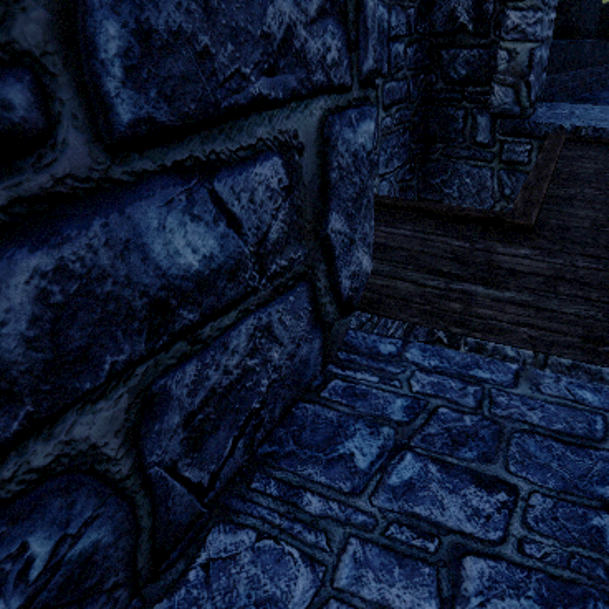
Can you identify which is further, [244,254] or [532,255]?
[532,255]

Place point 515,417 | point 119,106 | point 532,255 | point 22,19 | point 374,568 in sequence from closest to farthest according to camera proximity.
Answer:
point 22,19 → point 119,106 → point 374,568 → point 515,417 → point 532,255

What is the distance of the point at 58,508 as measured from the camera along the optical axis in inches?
42.9

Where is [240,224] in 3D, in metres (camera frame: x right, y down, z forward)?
(-0.15, -0.21, 1.37)

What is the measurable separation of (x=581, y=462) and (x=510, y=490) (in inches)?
10.6

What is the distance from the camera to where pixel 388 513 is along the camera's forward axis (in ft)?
4.93

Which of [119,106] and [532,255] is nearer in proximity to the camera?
[119,106]

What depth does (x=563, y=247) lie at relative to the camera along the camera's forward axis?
296 cm

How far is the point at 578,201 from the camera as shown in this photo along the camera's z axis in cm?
368

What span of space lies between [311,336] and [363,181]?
63 cm

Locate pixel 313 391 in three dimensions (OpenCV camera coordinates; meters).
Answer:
(0.05, 0.30, 1.98)

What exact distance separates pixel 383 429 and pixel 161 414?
785 mm

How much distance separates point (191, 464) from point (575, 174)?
4236 mm

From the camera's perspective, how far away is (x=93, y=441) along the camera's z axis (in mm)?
1120

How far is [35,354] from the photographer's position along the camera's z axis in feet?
3.15

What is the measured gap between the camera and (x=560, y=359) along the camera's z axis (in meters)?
8.27

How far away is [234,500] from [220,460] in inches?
5.0

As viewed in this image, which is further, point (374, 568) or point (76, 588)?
point (374, 568)

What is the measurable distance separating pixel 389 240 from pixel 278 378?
5.27 ft

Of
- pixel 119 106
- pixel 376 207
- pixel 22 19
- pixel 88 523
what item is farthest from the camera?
pixel 376 207

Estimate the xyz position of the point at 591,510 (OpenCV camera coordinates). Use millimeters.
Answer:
(802, 568, 1441)

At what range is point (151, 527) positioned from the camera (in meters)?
1.35

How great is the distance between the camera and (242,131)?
129cm
